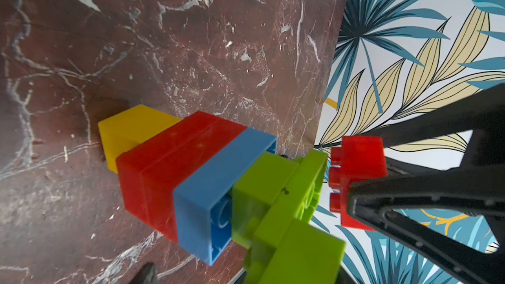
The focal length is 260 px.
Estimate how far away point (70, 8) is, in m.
0.137
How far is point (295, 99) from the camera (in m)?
0.496
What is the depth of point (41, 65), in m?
0.131
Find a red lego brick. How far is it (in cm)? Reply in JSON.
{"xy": [160, 163], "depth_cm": 12.7}
